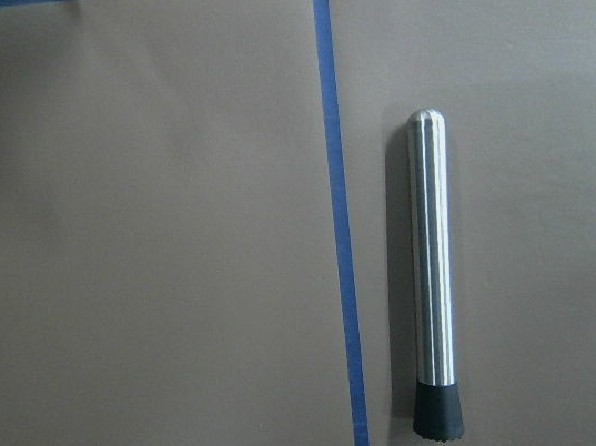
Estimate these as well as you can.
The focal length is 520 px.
<question>For this image, determine the depth of the point at (53,48). Round it.</question>
<answer>About 32 cm.</answer>
<question>how far is the point at (53,48) from the point at (465,385) in real life
Round it.</question>
<answer>Close to 35 cm.</answer>
<question>Tell me the distance between the camera and the point at (465,385). Round it.</question>
<answer>36 cm, roughly.</answer>
<question>Estimate how far from the lens the point at (135,135) is. Round it.</question>
<answer>It's 33 cm away.</answer>
<question>Depth of the point at (337,150) from the viewer? Round it.</question>
<answer>It's 34 cm away.</answer>
<question>Are the camera and the point at (164,375) separated by more than 17 cm?</question>
<answer>yes</answer>
<question>Straight-line distance, the point at (351,36) to the point at (337,150)? Round it.</question>
<answer>Straight line: 7 cm.</answer>
